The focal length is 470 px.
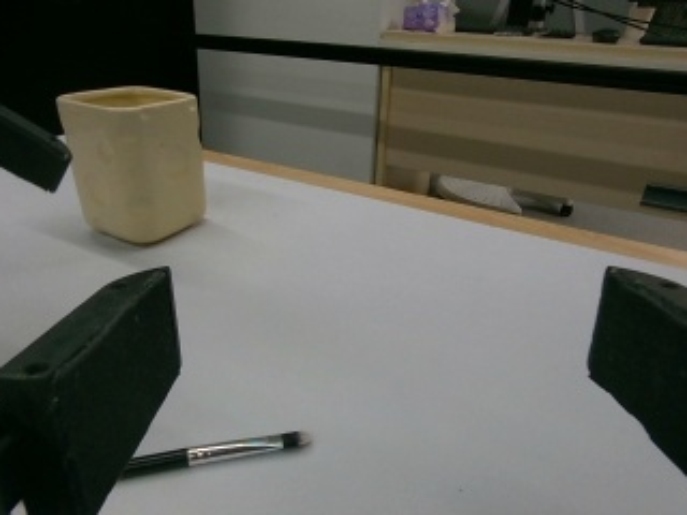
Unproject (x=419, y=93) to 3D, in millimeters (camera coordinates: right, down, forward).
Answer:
(238, -512, 1450)

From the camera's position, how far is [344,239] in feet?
1.31

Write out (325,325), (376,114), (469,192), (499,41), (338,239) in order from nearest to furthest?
(325,325)
(338,239)
(499,41)
(376,114)
(469,192)

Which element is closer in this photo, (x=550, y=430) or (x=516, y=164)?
(x=550, y=430)

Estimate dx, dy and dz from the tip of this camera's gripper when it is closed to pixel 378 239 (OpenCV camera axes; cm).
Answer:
(2.2, -2.2, 29.1)

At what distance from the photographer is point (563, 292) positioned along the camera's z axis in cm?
33.5

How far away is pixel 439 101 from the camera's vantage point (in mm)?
1431

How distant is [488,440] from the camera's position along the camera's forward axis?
8.47 inches

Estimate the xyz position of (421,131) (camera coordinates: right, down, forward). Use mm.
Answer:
(253, -405, 1502)

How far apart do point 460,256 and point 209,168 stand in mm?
331

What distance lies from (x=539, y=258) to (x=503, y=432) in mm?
200

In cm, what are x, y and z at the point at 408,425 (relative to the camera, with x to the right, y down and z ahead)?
(3.1, 8.0, 22.2)

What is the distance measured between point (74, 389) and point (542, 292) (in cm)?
32.6

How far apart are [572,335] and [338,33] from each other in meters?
1.38

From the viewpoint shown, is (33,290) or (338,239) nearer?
(33,290)

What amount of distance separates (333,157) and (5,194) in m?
1.28

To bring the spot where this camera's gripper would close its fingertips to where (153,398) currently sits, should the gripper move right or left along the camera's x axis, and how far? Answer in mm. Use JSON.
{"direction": "left", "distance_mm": 42}

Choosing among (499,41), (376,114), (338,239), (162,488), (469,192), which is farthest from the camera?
(469,192)

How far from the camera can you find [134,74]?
1527 mm

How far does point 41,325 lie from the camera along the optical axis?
27.7cm

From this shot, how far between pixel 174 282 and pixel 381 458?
0.645 feet

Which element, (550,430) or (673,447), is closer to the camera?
(673,447)

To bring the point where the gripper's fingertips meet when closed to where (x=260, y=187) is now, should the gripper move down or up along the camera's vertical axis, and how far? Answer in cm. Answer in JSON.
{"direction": "up", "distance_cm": 8.2}

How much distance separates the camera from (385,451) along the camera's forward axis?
0.683ft

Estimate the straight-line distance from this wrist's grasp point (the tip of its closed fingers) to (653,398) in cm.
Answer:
5.8

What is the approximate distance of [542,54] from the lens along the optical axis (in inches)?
47.96

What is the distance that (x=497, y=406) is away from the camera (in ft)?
0.77
